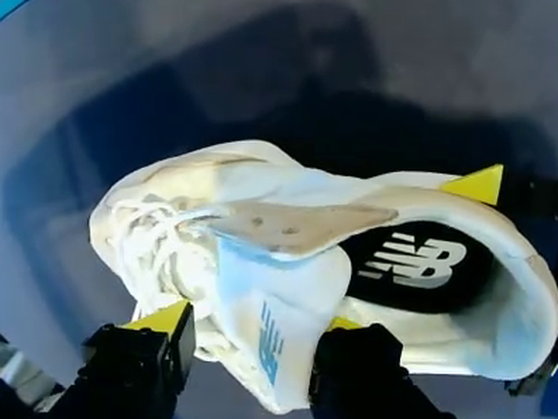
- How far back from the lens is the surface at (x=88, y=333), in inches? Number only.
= 11.7
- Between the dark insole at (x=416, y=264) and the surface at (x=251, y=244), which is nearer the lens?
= surface at (x=251, y=244)
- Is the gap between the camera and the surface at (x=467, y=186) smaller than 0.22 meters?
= yes
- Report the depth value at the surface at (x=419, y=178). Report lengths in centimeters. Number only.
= 16.8
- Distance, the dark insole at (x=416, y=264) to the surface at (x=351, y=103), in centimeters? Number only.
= 10.8
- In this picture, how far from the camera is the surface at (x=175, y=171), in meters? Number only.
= 0.166
